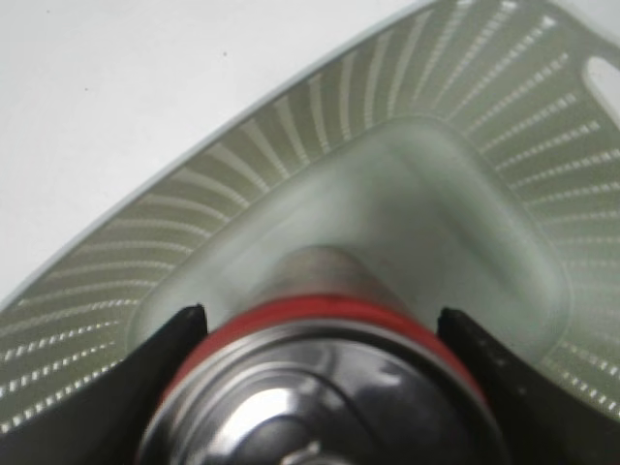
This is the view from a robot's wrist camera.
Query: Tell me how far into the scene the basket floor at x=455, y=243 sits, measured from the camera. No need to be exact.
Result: 193mm from the camera.
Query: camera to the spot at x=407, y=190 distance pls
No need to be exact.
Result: 193mm from the camera.
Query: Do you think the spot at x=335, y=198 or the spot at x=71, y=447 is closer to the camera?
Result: The spot at x=71, y=447 sits closer.
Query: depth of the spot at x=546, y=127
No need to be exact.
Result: The spot at x=546, y=127 sits about 192mm away.
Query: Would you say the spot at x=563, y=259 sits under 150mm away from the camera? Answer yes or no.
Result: no
